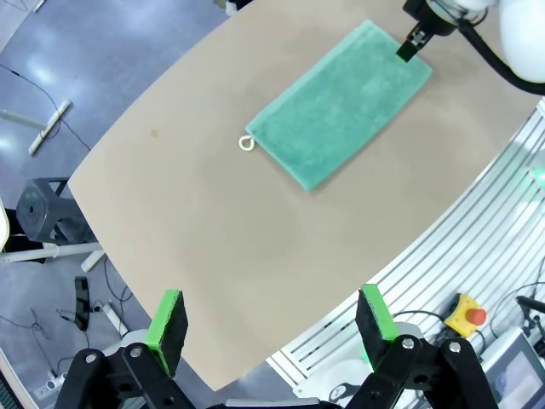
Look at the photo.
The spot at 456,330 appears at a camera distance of 572 mm.
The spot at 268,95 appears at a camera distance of 571 mm.
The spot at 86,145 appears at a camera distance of 1662 mm.
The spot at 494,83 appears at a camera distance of 498 mm.
